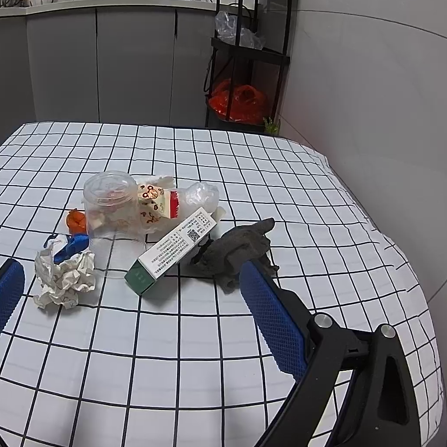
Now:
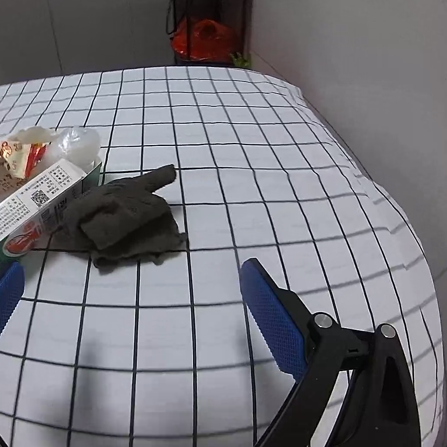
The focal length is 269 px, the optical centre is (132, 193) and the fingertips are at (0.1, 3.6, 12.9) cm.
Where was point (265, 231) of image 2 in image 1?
[320, 267]
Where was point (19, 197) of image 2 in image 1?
[179, 233]
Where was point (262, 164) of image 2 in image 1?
[312, 221]
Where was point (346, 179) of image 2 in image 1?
[366, 232]
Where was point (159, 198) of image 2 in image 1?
[268, 241]
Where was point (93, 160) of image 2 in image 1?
[215, 210]
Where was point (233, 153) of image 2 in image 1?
[292, 211]
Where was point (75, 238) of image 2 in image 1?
[213, 267]
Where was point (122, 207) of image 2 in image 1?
[250, 245]
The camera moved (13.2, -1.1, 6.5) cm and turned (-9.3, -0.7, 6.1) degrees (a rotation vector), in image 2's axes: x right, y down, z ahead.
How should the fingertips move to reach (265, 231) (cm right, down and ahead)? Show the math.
In image 1: (320, 267)
Lens distortion: too large to triangulate
Depth ≈ 20.9 cm
Right of the camera ≈ 11.4 cm
Down from the camera ≈ 3.2 cm
Offset = (right, down, depth) − fingertips = (11.4, 3.2, 20.9) − (0.1, 3.6, 12.9) = (11.3, -0.4, 8.0) cm
Between the fingers? no
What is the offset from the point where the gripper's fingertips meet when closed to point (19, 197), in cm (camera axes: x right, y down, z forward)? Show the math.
In image 1: (179, 233)
Lens distortion: small
With the camera's turn undone = (179, 233) rotated by (9.3, 0.7, -6.1) degrees = (184, 184)
Parallax in x = 184 − 19 = 165 px
Pixels from centre = 184 − 132 = 52 px
Depth = (focal length × move right − pixels from centre × move ahead) ÷ parallax = (269 × 13.2 − 52 × 6.5) ÷ 165 = (3550.8 − 338) ÷ 165 = 3212.8 ÷ 165 = 19.5 cm
Right of the camera ≈ -8.7 cm
Down from the camera ≈ 0.3 cm
Offset = (right, down, depth) − fingertips = (-8.7, 0.3, 19.5) − (0.1, 3.6, 12.9) = (-8.8, -3.3, 6.6) cm
Between the fingers? no
